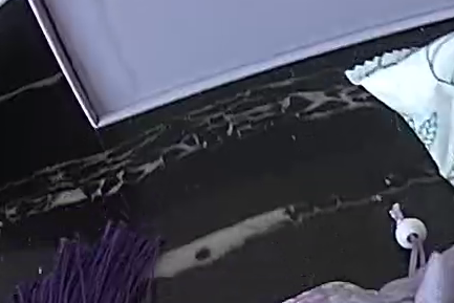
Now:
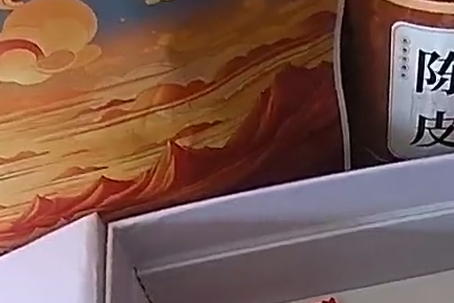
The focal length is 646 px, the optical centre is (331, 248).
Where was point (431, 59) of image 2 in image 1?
out of view
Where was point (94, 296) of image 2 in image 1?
out of view
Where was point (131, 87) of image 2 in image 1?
out of view
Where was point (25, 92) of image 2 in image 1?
out of view
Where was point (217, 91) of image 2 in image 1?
out of view
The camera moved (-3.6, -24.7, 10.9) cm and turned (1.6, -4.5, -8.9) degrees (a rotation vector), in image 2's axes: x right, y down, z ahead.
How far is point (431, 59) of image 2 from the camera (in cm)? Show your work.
Match in image 1: out of view, so can't triangulate
Depth ≈ 19.0 cm
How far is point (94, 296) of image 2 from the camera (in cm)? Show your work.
Match in image 1: out of view, so can't triangulate
Depth ≈ 15.7 cm
